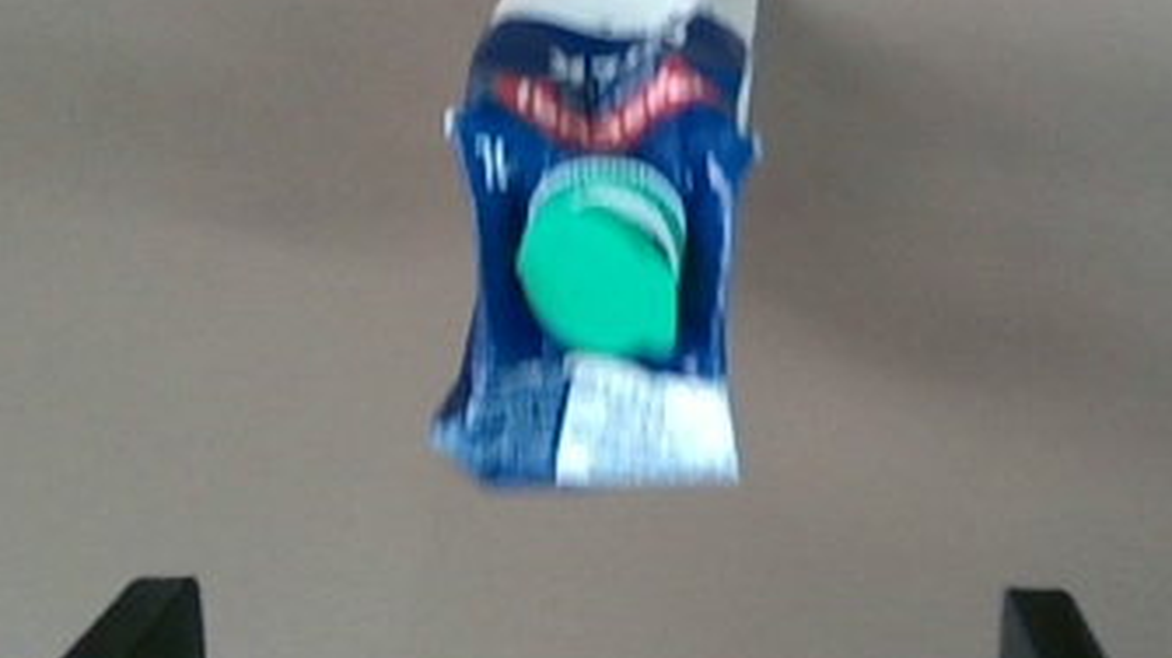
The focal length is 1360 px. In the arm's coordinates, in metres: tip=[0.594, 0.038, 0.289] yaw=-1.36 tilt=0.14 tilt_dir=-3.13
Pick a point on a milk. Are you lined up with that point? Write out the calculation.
Milk: pixel (599, 225)
Where the gripper would land: (655, 330)
Offset right in the image ≈ -0.010 m
Offset up in the image ≈ 0.020 m
Image right, in the arm's axes = (cos(yaw), sin(yaw)) = (cos(-1.36), sin(-1.36)) = (0.209, -0.978)
Image up, in the arm's axes = (-sin(yaw), cos(yaw)) = (0.978, 0.209)
Move = offset right × image right + offset up × image up = -0.010 × (0.209, -0.978) + 0.020 × (0.978, 0.209) = (0.017, 0.014) m
Goal = tip + move = (0.594, 0.038) + (0.017, 0.014) = (0.611, 0.052) m
Distance to move = √(0.017² + 0.014²) = 0.022 m
Lined up (within 0.02 m)? 0.022 ≥ 0.02, so no
